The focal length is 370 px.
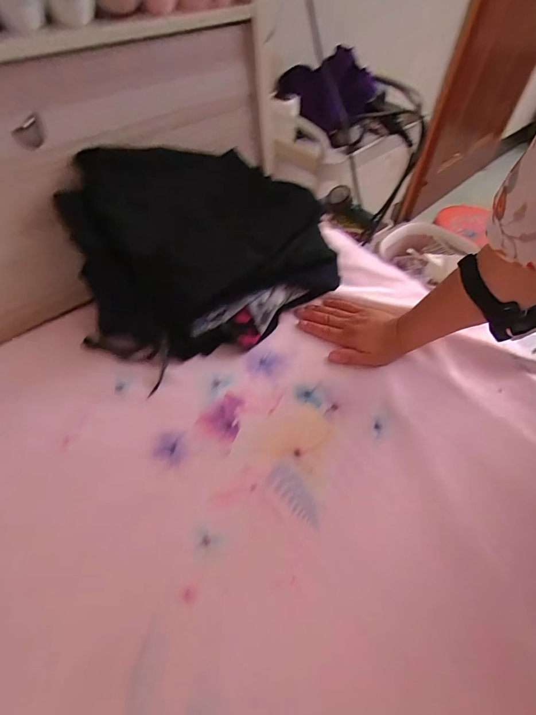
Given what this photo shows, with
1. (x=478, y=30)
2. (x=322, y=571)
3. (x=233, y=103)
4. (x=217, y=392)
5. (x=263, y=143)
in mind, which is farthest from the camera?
(x=478, y=30)

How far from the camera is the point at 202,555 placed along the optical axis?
14.90 inches

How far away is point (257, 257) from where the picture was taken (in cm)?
51.8

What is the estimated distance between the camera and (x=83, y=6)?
0.44 meters

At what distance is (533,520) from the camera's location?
1.351 feet

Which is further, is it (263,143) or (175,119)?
(263,143)

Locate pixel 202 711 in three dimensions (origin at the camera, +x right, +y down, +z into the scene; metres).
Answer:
(-0.053, 0.289, 0.300)

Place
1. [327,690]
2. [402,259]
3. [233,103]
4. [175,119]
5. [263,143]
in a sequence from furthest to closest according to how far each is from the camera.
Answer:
[402,259] → [263,143] → [233,103] → [175,119] → [327,690]

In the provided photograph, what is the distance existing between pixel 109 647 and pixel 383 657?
252 mm

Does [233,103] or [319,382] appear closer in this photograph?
[319,382]

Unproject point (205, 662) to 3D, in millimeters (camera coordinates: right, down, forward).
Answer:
(-54, 267, 322)

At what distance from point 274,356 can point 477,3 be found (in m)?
1.50

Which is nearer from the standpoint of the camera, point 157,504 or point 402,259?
point 157,504

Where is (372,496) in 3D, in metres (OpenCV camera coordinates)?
(0.122, 0.162, 0.430)

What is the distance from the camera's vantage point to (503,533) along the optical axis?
0.41 meters

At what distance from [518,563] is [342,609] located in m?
0.20

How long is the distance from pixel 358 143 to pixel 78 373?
704mm

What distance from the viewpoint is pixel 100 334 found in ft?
1.73

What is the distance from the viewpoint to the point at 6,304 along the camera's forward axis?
52.6 cm

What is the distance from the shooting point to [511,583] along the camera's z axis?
0.37 m

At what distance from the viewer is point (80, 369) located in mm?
496

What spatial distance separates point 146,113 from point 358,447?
1.801ft

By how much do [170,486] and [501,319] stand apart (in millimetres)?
429
